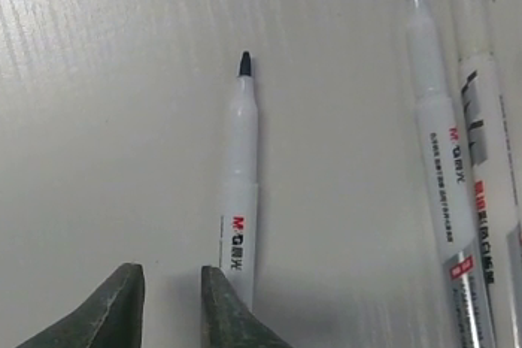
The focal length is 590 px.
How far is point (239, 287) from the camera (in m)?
0.168
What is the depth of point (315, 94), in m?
0.164
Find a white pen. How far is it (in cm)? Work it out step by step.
Location: (445, 169)
Endpoints: (429, 192), (467, 185)
Apparent size = sqrt((467 - 429)**2 + (192 - 185)**2) = 39 px
True size ~ 1.0 cm
Distance = focal length * true size / apparent size = 590 * 1.0 / 39 = 15.1 cm
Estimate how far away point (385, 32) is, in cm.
16.1
